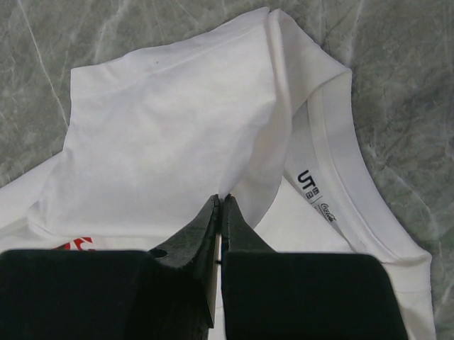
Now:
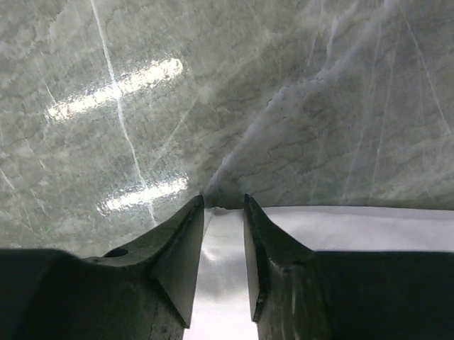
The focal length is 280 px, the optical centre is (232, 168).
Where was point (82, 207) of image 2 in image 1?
[33, 123]
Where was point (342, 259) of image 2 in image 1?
on the gripper
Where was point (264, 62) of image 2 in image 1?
[92, 13]
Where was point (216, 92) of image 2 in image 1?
[77, 35]
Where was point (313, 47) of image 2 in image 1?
out of view
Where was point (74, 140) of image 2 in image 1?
[24, 81]
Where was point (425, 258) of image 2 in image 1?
on the gripper
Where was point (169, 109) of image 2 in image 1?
[60, 51]
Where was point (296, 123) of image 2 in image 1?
[116, 42]
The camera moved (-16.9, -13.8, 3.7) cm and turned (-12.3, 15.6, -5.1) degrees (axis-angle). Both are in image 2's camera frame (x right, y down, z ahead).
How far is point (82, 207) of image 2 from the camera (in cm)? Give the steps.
Same point in image 1: (33, 123)
Lens distortion: small
With the camera's turn undone = (33, 123) rotated by (12.3, -15.6, 5.1) degrees = (-130, 3)
Shift in x = -130 − 82 = -212 px
Pixels from centre = -130 − 232 = -362 px
Depth = (focal length × move right − pixels from centre × move ahead) / shift = (280 × (-16.9) − (-362) × 3.7) / (-212) = (-4732 − (-1339.4)) / (-212) = -3392.6 / (-212) = 16.0 cm
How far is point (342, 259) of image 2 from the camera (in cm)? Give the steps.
Same point in image 1: it moves with the camera, so can't triangulate
Estimated depth ≈ 3.3 cm
